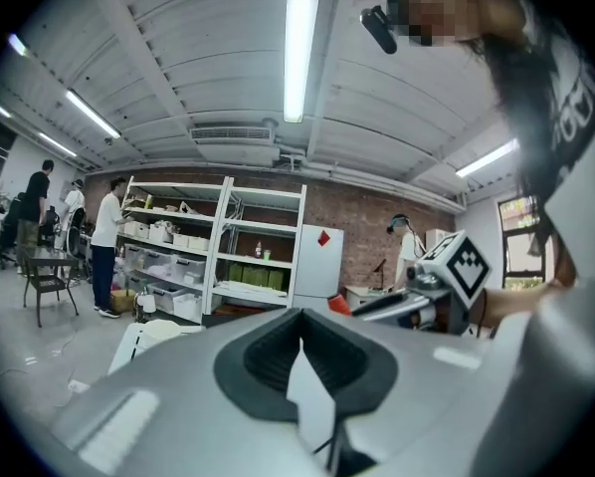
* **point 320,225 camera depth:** 2516 mm
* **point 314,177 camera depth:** 2537 mm
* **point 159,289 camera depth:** 1457 mm
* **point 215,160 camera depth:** 2350 mm
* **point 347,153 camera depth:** 2331 mm
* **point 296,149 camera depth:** 2114 mm
